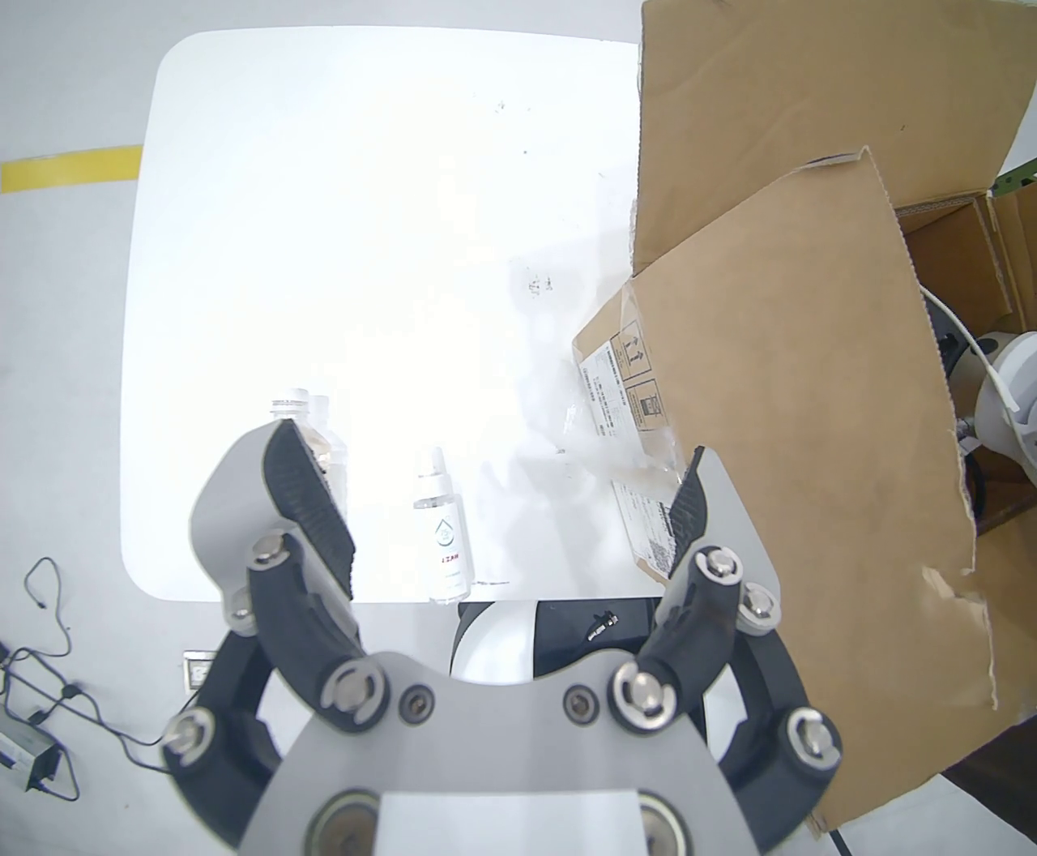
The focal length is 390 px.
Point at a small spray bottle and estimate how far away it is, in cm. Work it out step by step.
Position in the image: (444, 566)
Opposite edges: (422, 452), (453, 602)
Span in the image = sqrt((453 - 422)**2 + (602 - 452)**2) = 153 px
Physical span ~ 13.5 cm
Depth = focal length * physical span / span in the image = 390 * 13.5 / 153 = 34.4 cm
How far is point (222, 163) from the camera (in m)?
0.369
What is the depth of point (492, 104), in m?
0.388
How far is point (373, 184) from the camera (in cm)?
37.9
